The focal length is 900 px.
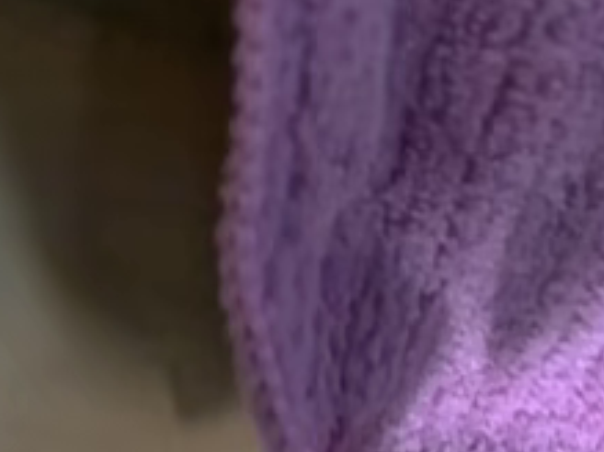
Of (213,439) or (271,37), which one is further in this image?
(213,439)

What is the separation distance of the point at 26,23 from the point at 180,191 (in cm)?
2.2

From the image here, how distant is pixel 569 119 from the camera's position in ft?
0.293

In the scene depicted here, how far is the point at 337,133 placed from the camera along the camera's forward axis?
0.270 ft

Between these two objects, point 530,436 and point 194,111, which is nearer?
point 194,111

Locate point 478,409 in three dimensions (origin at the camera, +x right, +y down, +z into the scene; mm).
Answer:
(21, 22, 109)

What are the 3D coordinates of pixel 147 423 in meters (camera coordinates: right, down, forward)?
(-0.018, 0.023, 0.107)

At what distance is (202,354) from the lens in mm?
102

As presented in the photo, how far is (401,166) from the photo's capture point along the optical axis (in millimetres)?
87

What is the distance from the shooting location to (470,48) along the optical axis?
82 mm

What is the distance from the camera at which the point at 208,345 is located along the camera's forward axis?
0.101 metres

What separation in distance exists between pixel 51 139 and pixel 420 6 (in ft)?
0.114

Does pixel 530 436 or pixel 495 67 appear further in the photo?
pixel 530 436

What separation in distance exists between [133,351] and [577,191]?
5.1cm

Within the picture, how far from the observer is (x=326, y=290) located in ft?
0.300

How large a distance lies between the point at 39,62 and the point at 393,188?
3.5 centimetres

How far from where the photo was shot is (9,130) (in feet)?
0.259

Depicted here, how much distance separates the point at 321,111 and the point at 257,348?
0.082ft

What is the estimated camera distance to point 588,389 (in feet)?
0.373

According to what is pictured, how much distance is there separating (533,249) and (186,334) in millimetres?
39

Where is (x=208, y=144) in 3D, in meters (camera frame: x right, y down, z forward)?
(-0.009, -0.008, 0.085)
